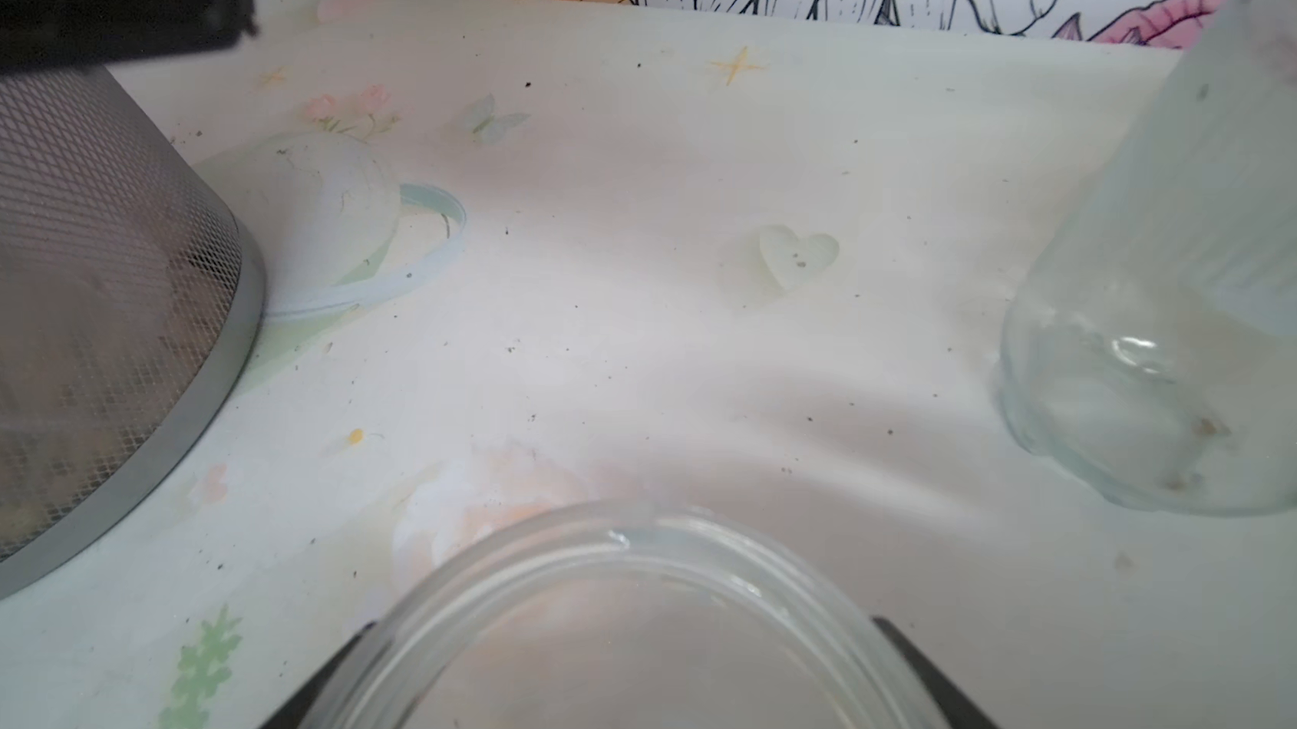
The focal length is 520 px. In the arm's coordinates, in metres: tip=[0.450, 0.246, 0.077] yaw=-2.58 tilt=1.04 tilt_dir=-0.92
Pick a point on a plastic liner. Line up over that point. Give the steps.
Plastic liner: at (45, 306)
Spot straight below the gripper: (664, 668)
Gap right in the picture ~ -0.192 m
Gap up in the picture ~ 0.093 m
Picture right, in the arm's axes = (cos(yaw), sin(yaw)) = (cos(-2.58), sin(-2.58)) = (-0.846, -0.533)
Picture up, in the arm's axes = (-sin(yaw), cos(yaw)) = (0.533, -0.846)
Move = gap right * picture right + gap up * picture up = -0.192 * (-0.846, -0.533) + 0.093 * (0.533, -0.846) = (0.212, 0.024) m
Goal = tip + move = (0.450, 0.246) + (0.212, 0.024) = (0.662, 0.270) m
Length of the move = sqrt(0.212**2 + 0.024**2) = 0.213 m
Already lined up (within 0.02 m)? 0.213 >= 0.02, so no
